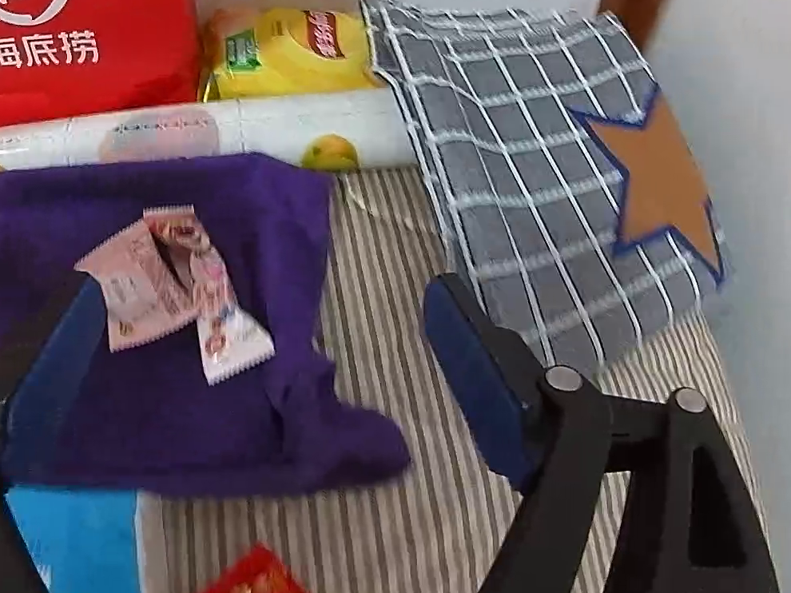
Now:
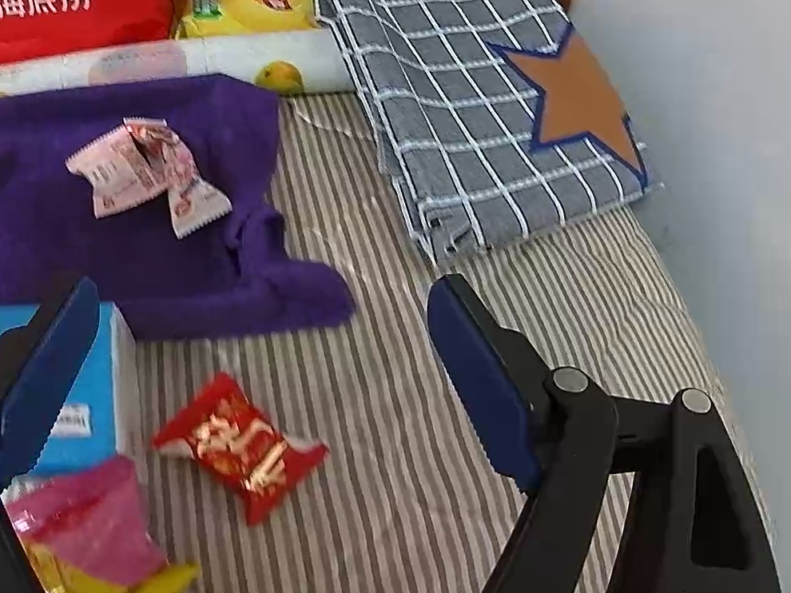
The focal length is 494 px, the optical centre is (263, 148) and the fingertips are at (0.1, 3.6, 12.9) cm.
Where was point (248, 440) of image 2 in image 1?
out of view
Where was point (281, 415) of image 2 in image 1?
[321, 580]
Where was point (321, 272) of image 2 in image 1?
[374, 422]
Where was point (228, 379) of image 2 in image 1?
[266, 549]
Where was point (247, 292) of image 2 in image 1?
[289, 447]
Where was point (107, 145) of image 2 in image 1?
[123, 246]
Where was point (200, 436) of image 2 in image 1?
out of view
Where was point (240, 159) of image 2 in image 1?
[282, 265]
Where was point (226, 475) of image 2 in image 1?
out of view
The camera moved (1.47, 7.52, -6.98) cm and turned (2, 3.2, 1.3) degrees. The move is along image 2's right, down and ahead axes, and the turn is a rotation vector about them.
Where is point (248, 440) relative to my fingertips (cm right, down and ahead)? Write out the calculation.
Match in image 1: out of view, so can't triangulate
Depth by eye ≈ 20.7 cm
Right of the camera ≈ -0.7 cm
Down from the camera ≈ 14.0 cm
Offset = (right, down, depth) − fingertips = (-0.7, 14.0, 20.7) − (0.1, 3.6, 12.9) = (-0.8, 10.4, 7.8) cm
Would the fingertips close on that exact spot? no
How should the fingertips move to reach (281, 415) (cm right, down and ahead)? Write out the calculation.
Match in image 1: (321, 580)
Lens distortion: too large to triangulate
Depth by eye ≈ 23.5 cm
Right of the camera ≈ 1.0 cm
Down from the camera ≈ 14.2 cm
Offset = (right, down, depth) − fingertips = (1.0, 14.2, 23.5) − (0.1, 3.6, 12.9) = (0.9, 10.6, 10.6) cm
Would the fingertips close on that exact spot? no
